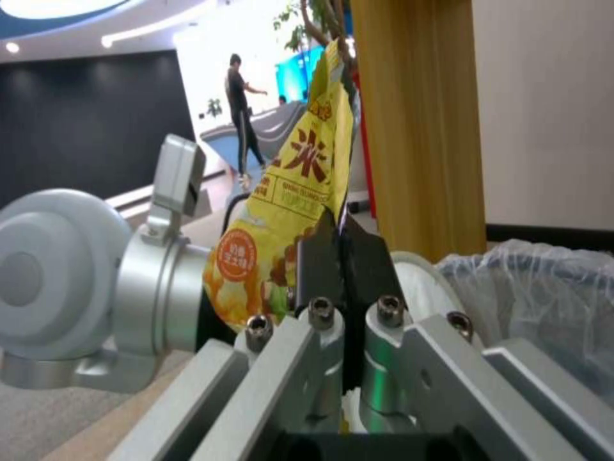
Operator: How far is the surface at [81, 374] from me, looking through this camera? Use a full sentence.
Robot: The photo places the surface at [81, 374] at a depth of 192mm.
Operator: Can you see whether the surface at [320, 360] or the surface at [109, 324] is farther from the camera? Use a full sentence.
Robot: Between the surface at [320, 360] and the surface at [109, 324], the one lying at greater depth is the surface at [109, 324].
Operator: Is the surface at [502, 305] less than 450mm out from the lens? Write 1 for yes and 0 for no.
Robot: 1
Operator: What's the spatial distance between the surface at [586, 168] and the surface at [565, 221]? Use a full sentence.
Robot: The estimated distance from the surface at [565, 221] to the surface at [586, 168] is 128mm.
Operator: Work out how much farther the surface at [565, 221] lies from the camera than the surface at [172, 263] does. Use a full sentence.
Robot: The range offset of the surface at [565, 221] beyond the surface at [172, 263] is 729mm.
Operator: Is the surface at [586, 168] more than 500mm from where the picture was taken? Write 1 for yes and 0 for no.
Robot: 1
